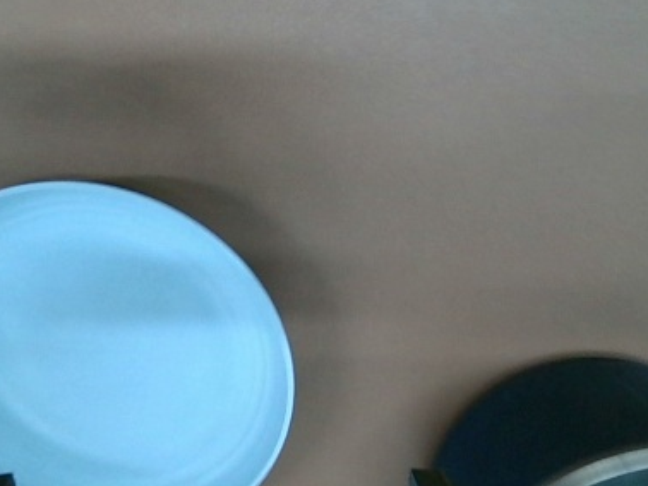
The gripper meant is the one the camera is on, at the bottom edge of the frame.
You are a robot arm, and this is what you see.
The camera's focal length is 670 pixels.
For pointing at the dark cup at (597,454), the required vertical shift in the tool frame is down.
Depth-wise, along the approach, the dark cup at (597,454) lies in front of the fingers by 8.8cm.
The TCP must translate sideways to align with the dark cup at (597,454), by 14.4cm to the right.
